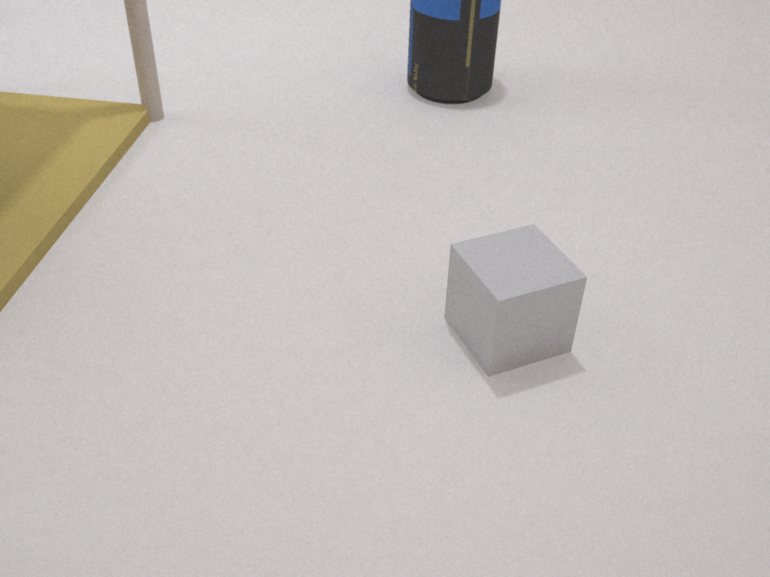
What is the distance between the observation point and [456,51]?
23.99 inches

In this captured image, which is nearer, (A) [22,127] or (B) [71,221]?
(B) [71,221]

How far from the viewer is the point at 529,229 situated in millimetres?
426

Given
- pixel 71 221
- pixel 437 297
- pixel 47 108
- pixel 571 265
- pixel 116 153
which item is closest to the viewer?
pixel 571 265

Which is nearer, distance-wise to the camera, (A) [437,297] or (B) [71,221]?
(A) [437,297]

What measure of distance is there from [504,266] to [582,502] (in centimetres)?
11.5

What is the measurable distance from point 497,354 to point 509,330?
1.4 cm

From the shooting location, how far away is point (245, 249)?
19.23 inches

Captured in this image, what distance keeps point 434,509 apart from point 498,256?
12.7 cm

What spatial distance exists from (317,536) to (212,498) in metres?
0.048

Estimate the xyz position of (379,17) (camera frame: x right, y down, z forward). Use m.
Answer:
(-0.005, -0.251, 0.778)

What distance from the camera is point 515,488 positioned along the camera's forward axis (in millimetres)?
358

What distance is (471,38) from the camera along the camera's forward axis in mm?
605

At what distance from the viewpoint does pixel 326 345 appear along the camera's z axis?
16.77 inches

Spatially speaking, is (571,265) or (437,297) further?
(437,297)

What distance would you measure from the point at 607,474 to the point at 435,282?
0.150 m

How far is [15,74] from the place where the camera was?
2.186ft

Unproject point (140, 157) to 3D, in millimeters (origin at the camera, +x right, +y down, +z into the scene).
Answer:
(-166, -89, 569)

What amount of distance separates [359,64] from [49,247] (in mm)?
318

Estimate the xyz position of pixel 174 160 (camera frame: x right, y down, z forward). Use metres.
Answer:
(-0.142, -0.086, 0.567)

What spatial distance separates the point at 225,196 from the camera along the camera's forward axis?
0.533 metres

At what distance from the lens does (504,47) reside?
2.394 ft

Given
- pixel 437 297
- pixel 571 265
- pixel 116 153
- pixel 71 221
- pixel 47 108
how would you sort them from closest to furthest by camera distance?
pixel 571 265
pixel 437 297
pixel 71 221
pixel 116 153
pixel 47 108
